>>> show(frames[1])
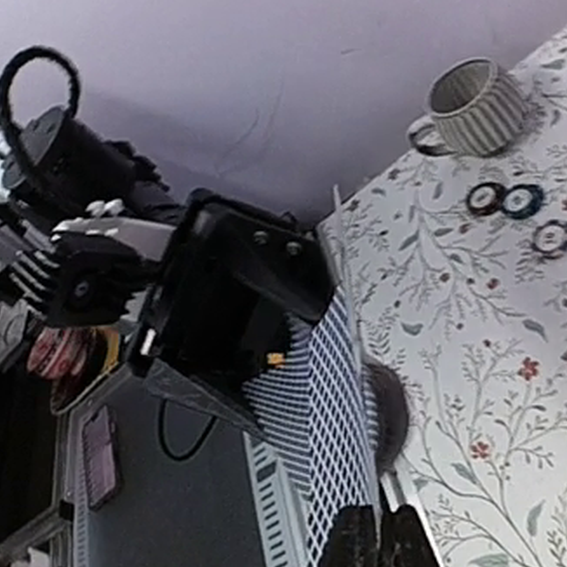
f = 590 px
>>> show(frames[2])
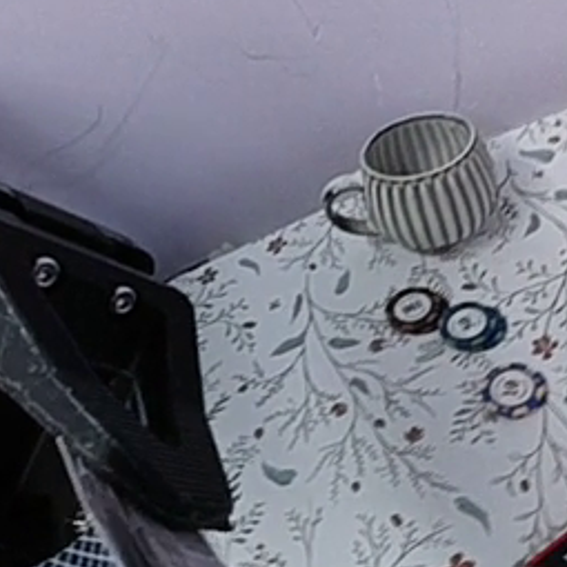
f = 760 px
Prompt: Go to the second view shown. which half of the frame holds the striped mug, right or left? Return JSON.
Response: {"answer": "right"}

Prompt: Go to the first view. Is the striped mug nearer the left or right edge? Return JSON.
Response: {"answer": "right"}

